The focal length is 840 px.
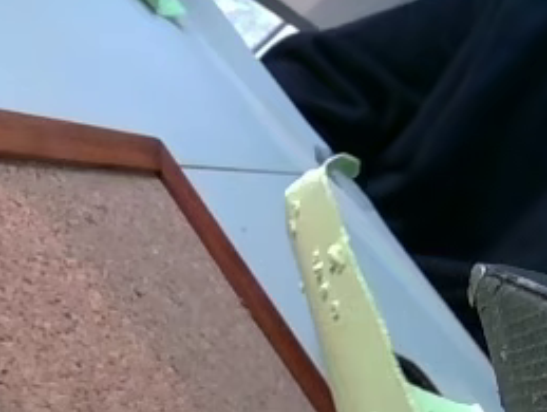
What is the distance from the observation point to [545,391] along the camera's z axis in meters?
0.09

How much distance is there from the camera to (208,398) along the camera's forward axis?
9.22 inches

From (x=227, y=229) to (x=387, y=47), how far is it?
0.59 metres

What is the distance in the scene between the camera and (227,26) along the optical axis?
61.9 centimetres

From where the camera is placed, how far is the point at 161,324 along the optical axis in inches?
9.46

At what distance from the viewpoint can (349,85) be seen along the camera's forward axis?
883 mm

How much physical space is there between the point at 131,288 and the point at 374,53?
2.270ft

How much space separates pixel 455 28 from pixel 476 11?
2.7 centimetres

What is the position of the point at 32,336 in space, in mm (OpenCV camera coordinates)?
(-56, 31, 186)

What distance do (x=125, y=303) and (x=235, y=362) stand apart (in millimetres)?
49

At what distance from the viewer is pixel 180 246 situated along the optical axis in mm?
289

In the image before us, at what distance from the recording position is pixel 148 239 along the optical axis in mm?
272

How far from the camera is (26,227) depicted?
0.700ft

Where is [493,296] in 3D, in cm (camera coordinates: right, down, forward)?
(2.7, 1.2, 11.1)

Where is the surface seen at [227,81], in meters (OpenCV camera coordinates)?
(-0.030, -0.077, 0.520)

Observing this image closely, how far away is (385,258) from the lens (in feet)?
1.93
